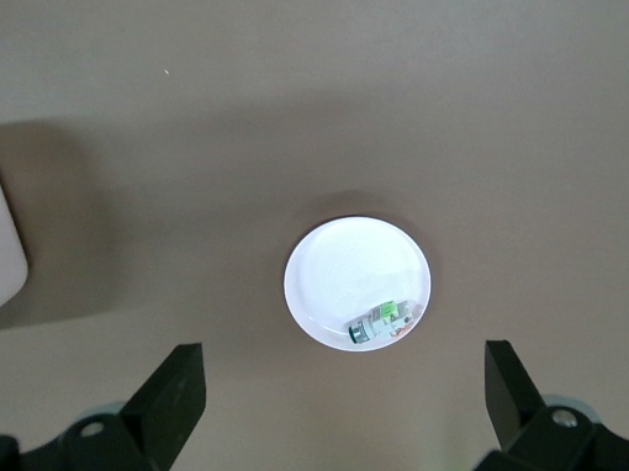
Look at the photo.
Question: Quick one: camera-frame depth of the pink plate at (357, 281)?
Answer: 61.3 centimeters

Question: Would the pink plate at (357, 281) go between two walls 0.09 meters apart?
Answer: no

